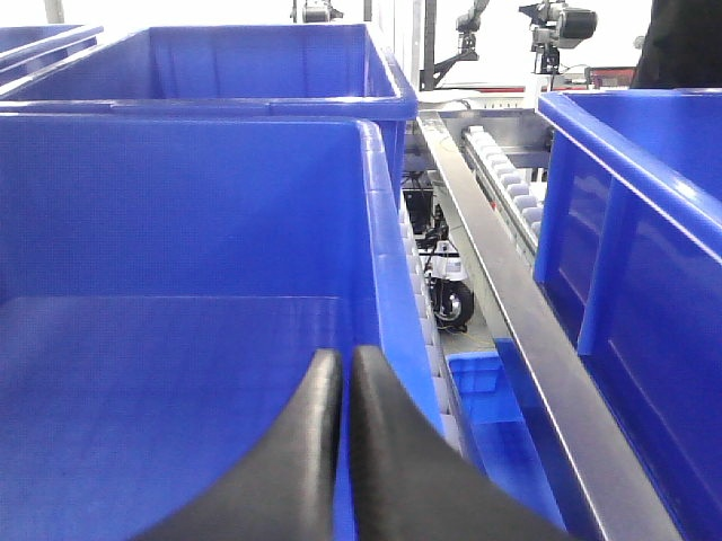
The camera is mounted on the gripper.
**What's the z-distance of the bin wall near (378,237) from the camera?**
Somewhere near 26.4 cm.

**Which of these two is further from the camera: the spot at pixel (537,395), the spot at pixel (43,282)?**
The spot at pixel (43,282), it's more distant.

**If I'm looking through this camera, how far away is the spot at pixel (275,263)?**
It's about 46.9 cm away.

